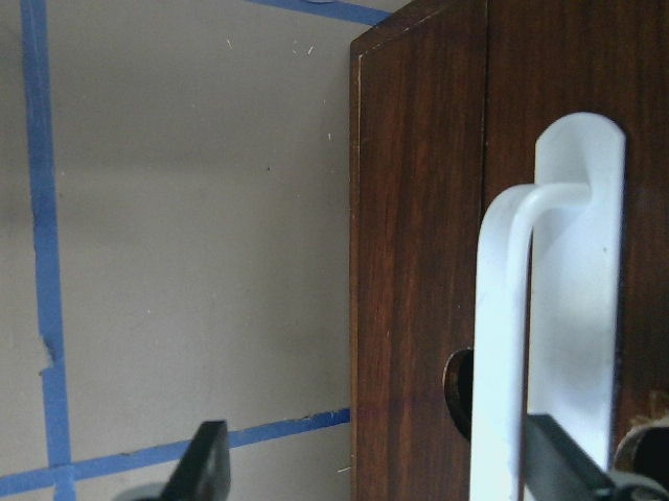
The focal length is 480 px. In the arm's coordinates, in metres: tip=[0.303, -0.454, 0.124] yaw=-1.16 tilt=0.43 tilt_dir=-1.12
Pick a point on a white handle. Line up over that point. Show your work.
White handle: pixel (570, 211)
Going straight down, the gripper lands at: (262, 338)
Gap right in the image ≈ 0.053 m
Gap up in the image ≈ 0.071 m
Image right, in the arm's axes = (cos(yaw), sin(yaw)) = (cos(-1.16), sin(-1.16)) = (0.399, -0.917)
Image up, in the arm's axes = (-sin(yaw), cos(yaw)) = (0.917, 0.399)
Move = gap right × image right + gap up × image up = 0.053 × (0.399, -0.917) + 0.071 × (0.917, 0.399) = (0.086, -0.020) m
Target = tip + move = (0.303, -0.454) + (0.086, -0.020) = (0.389, -0.474) m
Length of the move = √(0.086² + (-0.020)²) = 0.088 m
Lined up before the move (within 0.02 m)? 0.088 ≥ 0.02, so no
